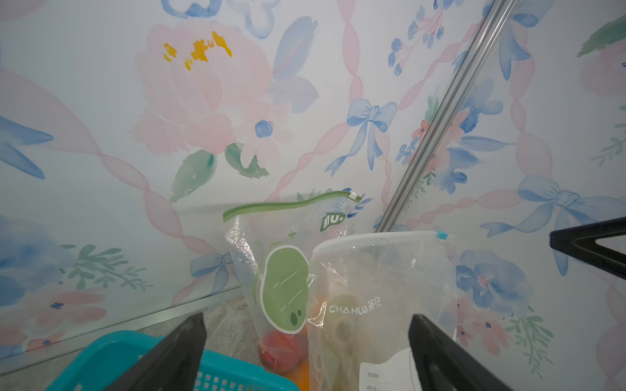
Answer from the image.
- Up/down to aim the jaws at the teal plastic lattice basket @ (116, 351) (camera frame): Down
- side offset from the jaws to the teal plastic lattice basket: Left: 228 mm
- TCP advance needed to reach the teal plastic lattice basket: 93 mm
